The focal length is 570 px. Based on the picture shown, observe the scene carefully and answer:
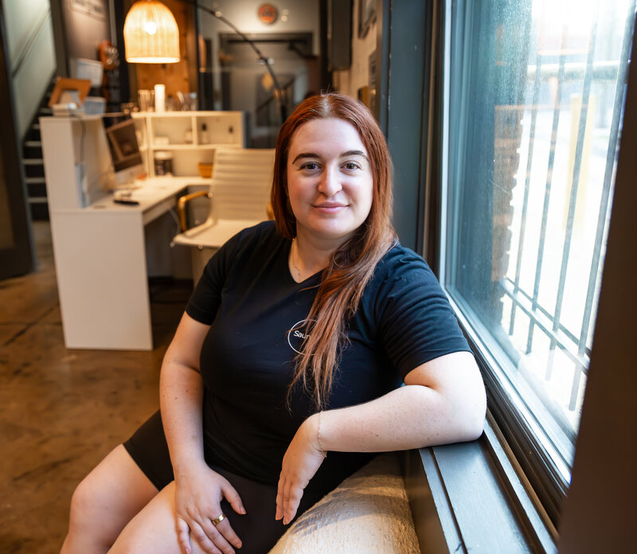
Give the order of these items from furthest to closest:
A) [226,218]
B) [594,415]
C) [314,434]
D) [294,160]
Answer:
[226,218]
[294,160]
[314,434]
[594,415]

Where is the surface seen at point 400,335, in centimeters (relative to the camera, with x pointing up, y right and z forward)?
(-11, 15, 108)

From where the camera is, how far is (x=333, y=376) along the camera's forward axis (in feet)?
3.70

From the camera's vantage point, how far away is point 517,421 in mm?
1052

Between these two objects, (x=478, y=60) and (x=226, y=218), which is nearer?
(x=478, y=60)

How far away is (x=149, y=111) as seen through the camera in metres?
4.93

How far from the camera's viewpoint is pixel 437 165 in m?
1.74

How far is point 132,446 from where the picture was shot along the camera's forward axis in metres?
1.42

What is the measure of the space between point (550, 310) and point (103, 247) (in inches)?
111

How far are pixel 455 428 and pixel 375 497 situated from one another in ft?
0.82

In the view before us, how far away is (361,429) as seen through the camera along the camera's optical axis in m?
1.00

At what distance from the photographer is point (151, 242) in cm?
459

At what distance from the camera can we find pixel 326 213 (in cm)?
119

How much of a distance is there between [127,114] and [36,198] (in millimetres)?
3565

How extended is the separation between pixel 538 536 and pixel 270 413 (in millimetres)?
566

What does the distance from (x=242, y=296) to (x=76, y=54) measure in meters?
4.53

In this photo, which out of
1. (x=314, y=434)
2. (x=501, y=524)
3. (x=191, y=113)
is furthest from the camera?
(x=191, y=113)

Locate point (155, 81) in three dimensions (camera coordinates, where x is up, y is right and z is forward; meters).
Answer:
(1.94, -1.62, 5.70)

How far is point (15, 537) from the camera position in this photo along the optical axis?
1.90m

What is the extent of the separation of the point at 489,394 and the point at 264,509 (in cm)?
53

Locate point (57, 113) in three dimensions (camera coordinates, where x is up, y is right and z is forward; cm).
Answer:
(92, -146, 322)

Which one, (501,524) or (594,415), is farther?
(501,524)
